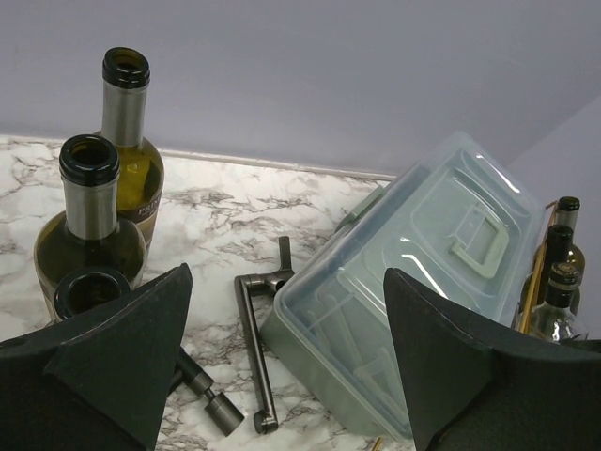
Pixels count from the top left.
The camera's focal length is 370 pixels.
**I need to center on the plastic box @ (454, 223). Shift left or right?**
right

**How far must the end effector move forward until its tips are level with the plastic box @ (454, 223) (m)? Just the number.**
0.204

